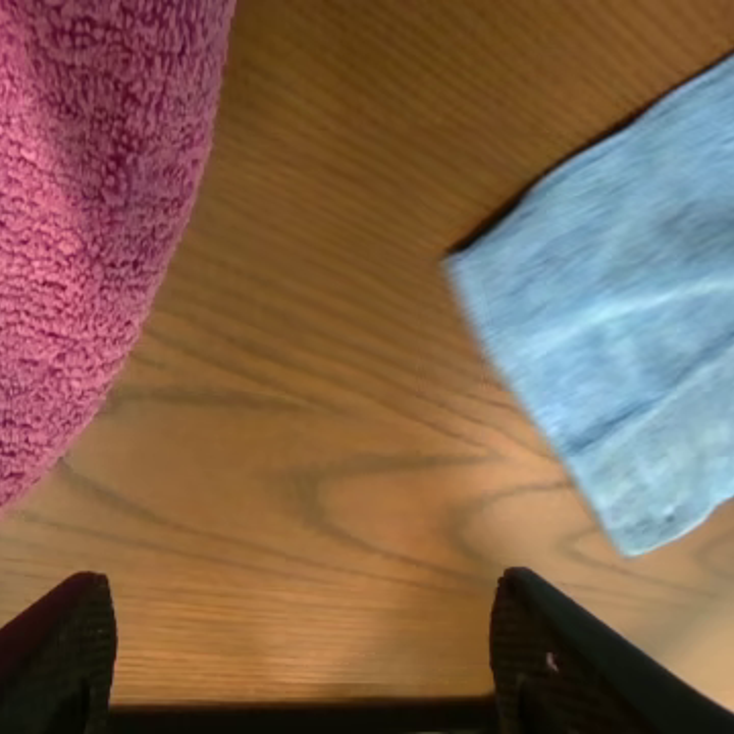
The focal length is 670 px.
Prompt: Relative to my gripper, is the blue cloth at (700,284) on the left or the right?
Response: Right.

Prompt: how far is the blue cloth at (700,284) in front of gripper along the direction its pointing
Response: 0.20 metres.

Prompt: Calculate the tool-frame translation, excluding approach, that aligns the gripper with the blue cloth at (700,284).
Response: Right by 0.18 metres, down by 0.02 metres.

